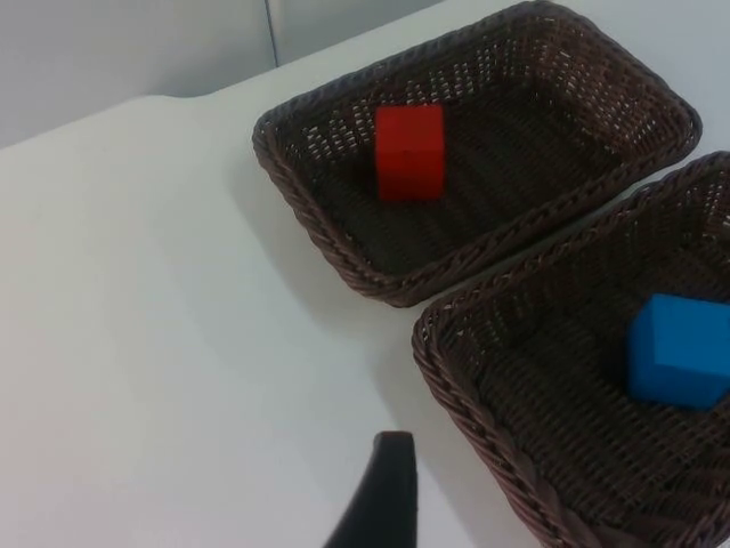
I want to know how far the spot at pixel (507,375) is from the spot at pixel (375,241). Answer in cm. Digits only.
13.7
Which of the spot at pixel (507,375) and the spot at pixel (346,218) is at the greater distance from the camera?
spot at pixel (346,218)
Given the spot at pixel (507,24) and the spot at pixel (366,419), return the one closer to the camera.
spot at pixel (366,419)
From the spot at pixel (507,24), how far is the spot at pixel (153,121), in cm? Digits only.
30.9
